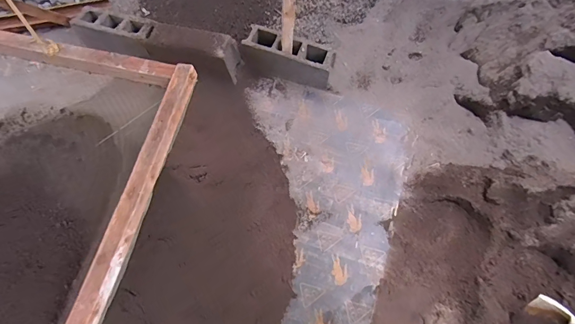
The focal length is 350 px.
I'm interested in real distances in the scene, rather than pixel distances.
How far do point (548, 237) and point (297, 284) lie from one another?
0.840 meters

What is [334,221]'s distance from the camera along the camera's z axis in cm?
132.1

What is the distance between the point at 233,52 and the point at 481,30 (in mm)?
1008

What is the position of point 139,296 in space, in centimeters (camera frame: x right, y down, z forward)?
(-40.2, 36.3, 94.4)

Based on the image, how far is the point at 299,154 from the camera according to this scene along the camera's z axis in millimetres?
1440

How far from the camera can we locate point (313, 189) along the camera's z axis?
1368 millimetres

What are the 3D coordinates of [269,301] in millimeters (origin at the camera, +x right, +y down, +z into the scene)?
(-60, 473, 1177)

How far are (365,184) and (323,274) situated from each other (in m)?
0.386

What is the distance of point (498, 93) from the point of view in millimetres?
1274

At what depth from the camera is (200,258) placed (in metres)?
1.078

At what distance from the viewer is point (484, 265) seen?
1.165 metres

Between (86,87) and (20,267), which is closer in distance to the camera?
(20,267)

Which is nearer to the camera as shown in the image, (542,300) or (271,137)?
(542,300)

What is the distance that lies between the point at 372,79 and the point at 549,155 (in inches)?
28.40

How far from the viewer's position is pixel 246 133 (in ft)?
4.726

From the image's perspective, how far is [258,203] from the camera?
1.249 m

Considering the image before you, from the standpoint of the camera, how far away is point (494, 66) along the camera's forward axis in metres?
1.286

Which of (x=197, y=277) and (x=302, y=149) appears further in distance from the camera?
(x=302, y=149)

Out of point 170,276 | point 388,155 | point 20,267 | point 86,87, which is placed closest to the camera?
point 20,267

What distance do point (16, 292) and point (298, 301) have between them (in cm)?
79.9

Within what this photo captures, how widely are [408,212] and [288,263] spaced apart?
19.34 inches

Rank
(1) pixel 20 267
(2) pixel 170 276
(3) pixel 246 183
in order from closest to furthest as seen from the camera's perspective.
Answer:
(1) pixel 20 267, (2) pixel 170 276, (3) pixel 246 183

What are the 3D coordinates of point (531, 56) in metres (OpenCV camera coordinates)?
(0.839, -0.362, 1.195)
